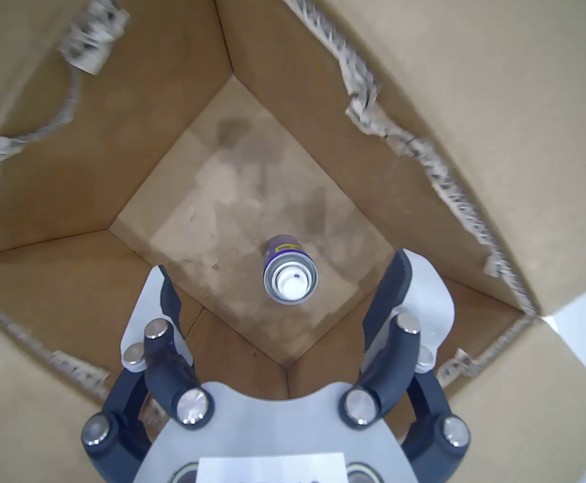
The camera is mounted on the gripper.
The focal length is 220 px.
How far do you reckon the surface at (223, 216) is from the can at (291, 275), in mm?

137 millimeters

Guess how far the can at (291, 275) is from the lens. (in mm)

168 millimeters

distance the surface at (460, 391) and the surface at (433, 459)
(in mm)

129 millimeters

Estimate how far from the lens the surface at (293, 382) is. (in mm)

287 millimeters

